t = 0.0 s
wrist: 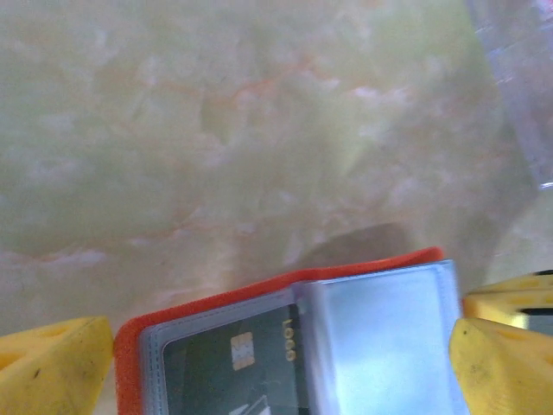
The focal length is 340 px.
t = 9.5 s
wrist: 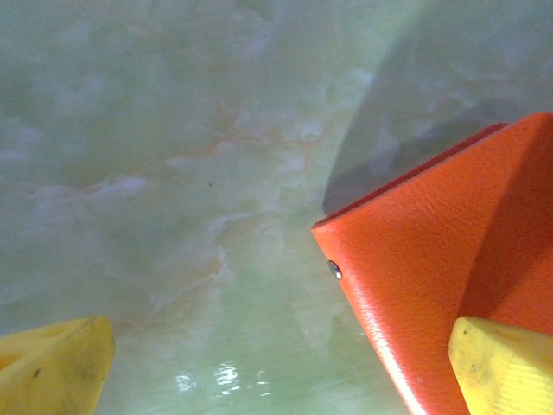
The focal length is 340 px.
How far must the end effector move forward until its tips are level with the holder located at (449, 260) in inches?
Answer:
0.2
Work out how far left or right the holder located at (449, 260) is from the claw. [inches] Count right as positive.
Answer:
+1.8
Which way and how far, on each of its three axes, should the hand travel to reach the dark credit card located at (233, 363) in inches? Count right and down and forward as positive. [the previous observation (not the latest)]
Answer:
[-0.6, +1.1, +0.1]
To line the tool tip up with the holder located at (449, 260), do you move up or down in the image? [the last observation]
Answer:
up
